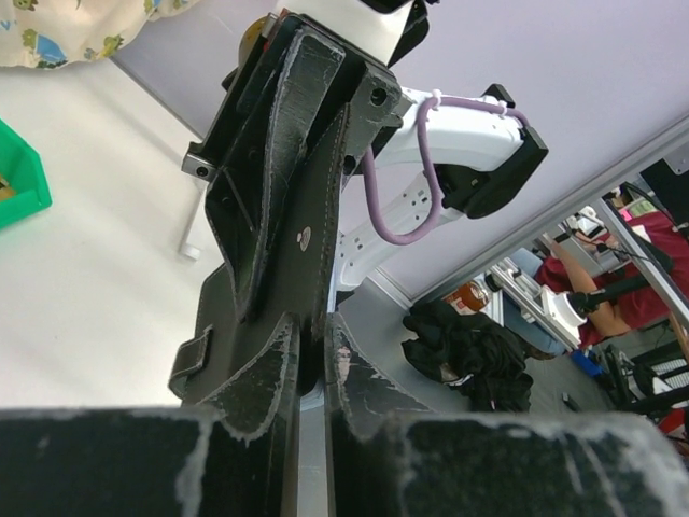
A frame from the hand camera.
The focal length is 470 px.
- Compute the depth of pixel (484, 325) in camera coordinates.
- about 39.3 inches
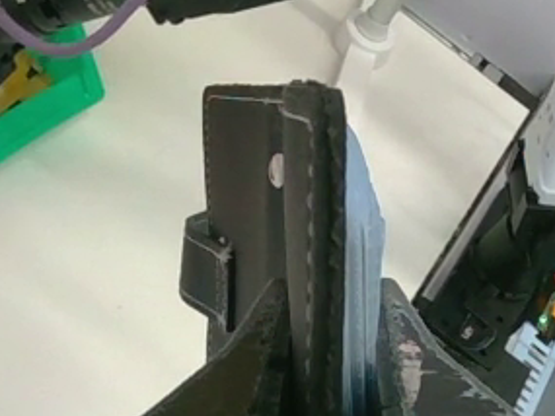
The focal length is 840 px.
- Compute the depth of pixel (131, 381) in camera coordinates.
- about 22.7 inches
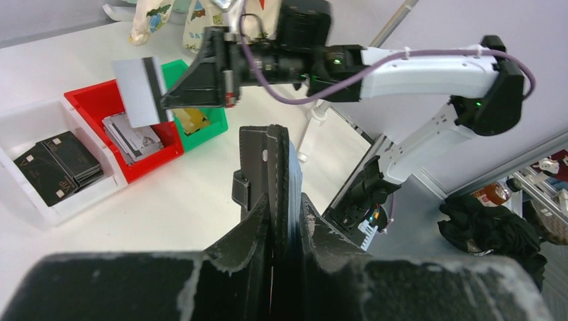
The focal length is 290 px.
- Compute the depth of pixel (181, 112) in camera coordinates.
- about 25.0 inches
